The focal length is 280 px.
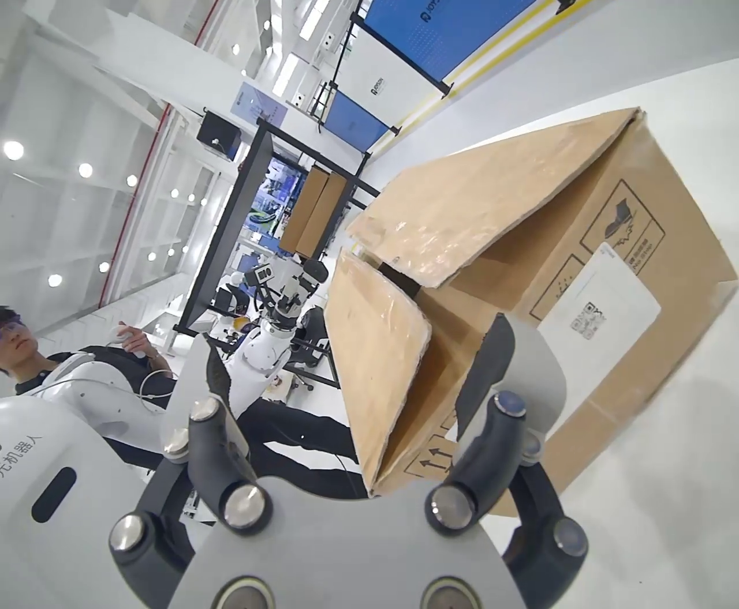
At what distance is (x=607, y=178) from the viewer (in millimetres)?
121

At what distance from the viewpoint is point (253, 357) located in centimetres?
63.8

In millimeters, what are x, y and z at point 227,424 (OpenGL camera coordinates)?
(-37, -34, -78)

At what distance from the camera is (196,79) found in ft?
10.16

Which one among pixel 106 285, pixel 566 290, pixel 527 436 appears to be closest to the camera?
pixel 527 436

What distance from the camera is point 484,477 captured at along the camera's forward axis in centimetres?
6.2

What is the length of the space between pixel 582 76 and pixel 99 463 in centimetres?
212.6

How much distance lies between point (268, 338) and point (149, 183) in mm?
6230

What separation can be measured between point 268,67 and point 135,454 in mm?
7004

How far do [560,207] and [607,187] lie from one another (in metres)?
0.02

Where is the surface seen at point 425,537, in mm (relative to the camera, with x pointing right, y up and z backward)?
(13, -46, -54)

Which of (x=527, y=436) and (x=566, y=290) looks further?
(x=566, y=290)

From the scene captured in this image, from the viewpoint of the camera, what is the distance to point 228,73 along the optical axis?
3.10 metres

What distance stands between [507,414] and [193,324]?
1267 millimetres

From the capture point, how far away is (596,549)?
0.591ft

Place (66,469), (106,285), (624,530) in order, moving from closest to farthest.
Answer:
(624,530) → (66,469) → (106,285)

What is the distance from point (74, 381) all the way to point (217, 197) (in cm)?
633.3

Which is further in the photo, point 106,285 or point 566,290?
point 106,285

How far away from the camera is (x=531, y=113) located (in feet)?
4.79

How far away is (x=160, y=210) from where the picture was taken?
5.58m

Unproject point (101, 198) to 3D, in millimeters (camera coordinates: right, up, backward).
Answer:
(-4499, 1864, -4593)

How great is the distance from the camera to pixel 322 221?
100.5 cm

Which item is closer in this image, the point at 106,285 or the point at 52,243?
the point at 52,243
